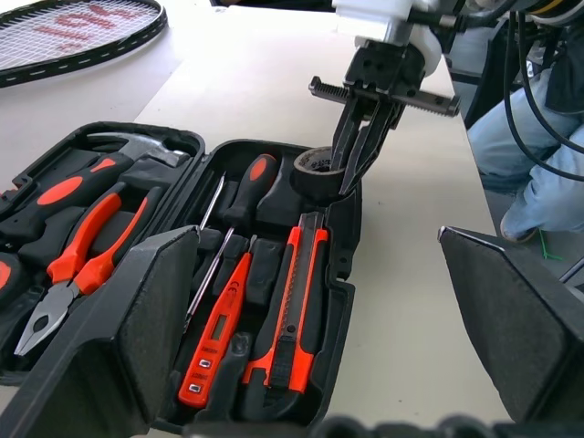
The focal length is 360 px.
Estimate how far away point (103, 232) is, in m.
0.276
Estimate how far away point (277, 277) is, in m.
0.252
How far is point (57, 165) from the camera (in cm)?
32.8
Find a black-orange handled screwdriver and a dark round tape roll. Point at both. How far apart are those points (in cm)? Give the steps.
Black-orange handled screwdriver: at (288, 338), depth ≈ 21.9 cm
Dark round tape roll: at (315, 182), depth ≈ 28.7 cm
Difference across the image ≈ 10.3 cm
Depth difference = 28.7 − 21.9 = 6.8 cm
Distance = √(difference across the image² + depth difference²) = √(10.3² + 6.8²) = 12.3 cm
